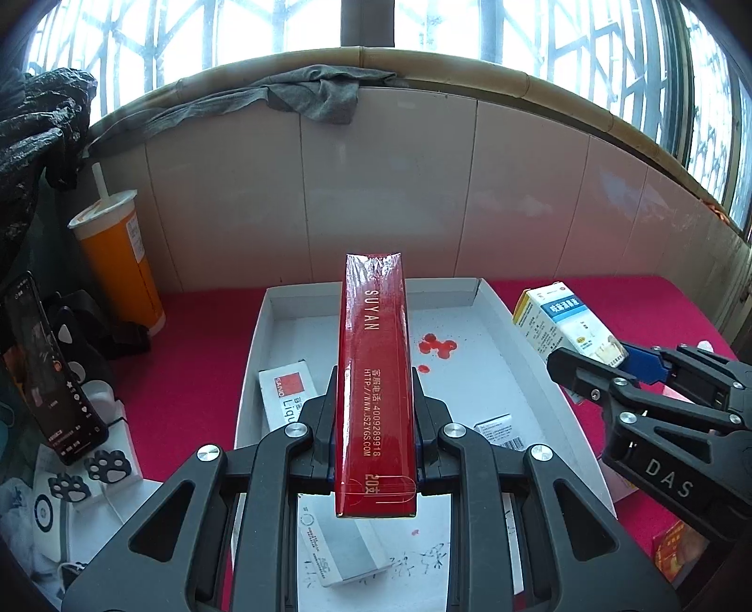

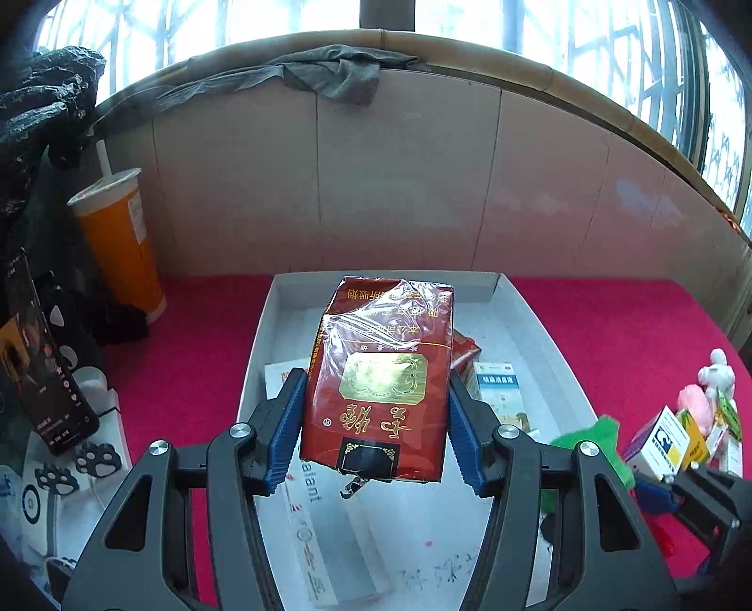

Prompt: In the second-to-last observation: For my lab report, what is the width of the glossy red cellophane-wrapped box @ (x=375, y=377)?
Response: ~0.8 in

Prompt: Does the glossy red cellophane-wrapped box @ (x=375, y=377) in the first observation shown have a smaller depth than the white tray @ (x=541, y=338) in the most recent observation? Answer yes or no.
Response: yes

